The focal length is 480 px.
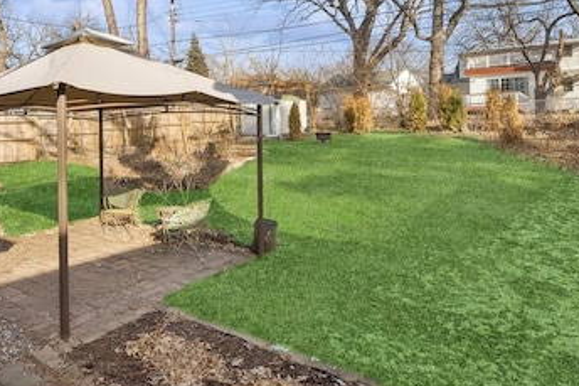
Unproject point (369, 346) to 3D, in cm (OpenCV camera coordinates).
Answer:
(55, 108, 376)

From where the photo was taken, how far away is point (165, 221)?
239 inches

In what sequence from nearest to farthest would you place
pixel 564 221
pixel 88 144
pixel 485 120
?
pixel 564 221 < pixel 88 144 < pixel 485 120

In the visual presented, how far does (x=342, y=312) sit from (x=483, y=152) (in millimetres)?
10052

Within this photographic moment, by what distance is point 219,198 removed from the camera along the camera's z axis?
9.48m

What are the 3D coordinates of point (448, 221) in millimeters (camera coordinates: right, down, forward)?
(2248, 363, 7381)

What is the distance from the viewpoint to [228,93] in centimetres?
521

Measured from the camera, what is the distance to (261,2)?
23232 millimetres

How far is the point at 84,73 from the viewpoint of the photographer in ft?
11.9

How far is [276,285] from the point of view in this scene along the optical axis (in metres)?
4.99

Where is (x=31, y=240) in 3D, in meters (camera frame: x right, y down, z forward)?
(-3.69, 0.66, 6.63)

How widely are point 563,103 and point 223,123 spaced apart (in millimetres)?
17520

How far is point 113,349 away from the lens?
142 inches

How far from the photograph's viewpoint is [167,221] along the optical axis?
19.8 feet

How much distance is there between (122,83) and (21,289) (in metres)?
2.52

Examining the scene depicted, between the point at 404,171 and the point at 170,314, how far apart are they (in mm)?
7680

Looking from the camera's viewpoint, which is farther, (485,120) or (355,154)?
(485,120)

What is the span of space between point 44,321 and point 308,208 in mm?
4897

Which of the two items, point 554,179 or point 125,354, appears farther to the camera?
point 554,179

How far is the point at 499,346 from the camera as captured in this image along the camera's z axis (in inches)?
152

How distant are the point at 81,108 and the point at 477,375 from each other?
19.4 feet

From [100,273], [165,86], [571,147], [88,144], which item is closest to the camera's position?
[165,86]

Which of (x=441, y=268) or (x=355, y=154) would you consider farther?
(x=355, y=154)
